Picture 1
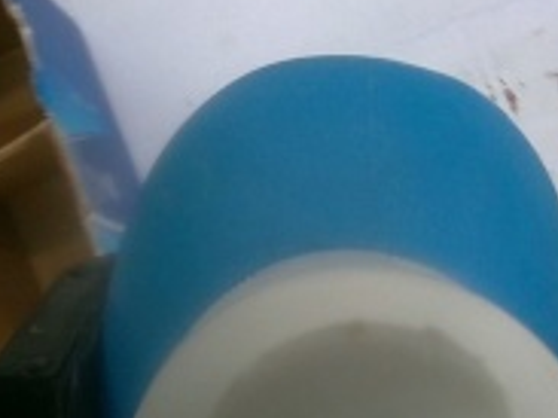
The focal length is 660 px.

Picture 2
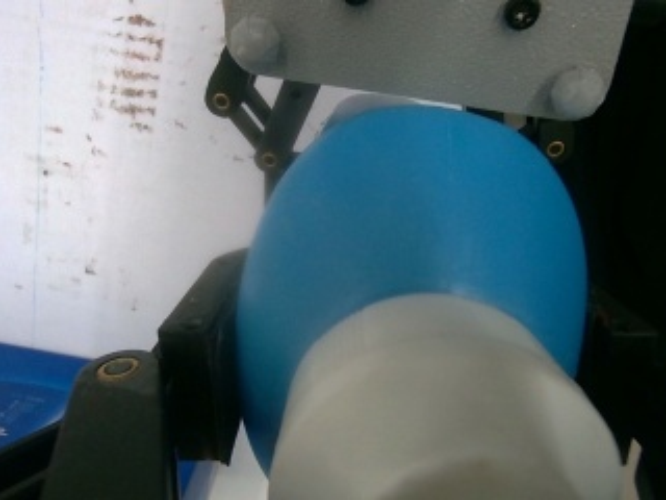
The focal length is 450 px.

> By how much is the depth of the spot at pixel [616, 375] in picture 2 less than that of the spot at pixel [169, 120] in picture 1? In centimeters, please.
38.7 cm.
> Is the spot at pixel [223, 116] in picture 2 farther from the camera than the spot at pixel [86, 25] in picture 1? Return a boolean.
False
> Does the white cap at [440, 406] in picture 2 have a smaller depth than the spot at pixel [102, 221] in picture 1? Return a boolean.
True
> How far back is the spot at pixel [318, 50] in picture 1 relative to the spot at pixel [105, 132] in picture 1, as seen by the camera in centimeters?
6.1 cm.
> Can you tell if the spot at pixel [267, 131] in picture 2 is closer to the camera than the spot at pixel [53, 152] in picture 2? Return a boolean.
True
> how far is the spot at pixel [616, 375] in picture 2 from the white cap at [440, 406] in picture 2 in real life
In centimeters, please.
4.6 cm.
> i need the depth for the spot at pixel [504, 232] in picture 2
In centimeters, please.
6.7 cm.
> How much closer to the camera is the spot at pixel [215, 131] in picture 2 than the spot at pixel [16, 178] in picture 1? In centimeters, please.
7.2 cm.
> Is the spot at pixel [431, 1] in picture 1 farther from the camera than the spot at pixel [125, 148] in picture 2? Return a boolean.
True
